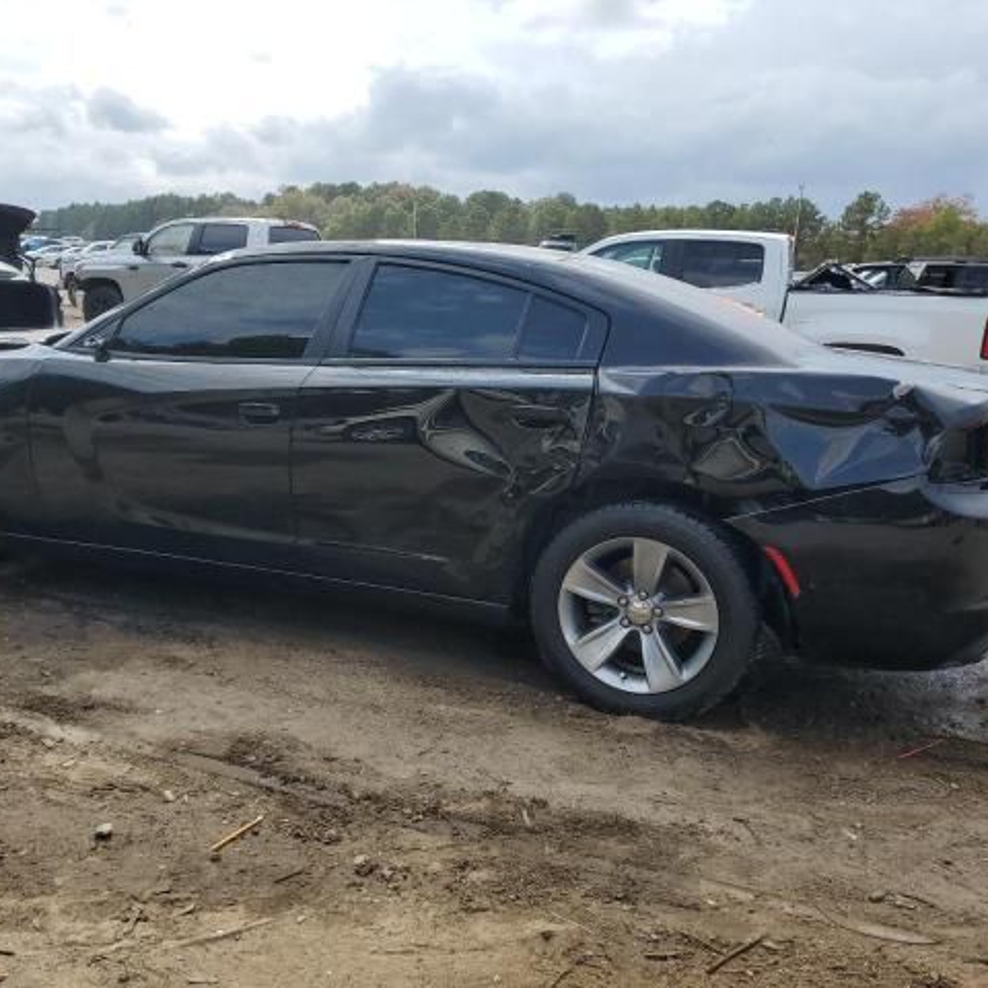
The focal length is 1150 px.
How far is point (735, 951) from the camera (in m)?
2.619
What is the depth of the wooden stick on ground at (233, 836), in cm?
306.8
